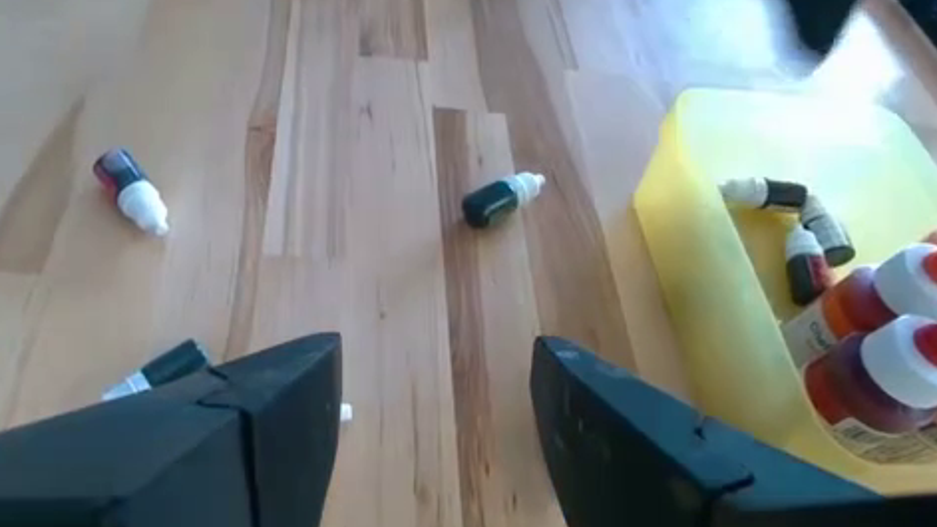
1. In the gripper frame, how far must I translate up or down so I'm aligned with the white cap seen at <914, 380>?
5.4 cm down.
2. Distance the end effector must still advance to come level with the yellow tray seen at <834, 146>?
About 24.3 cm.
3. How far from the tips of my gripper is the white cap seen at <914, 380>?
About 18.3 cm.
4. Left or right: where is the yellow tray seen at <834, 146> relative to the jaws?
Right.
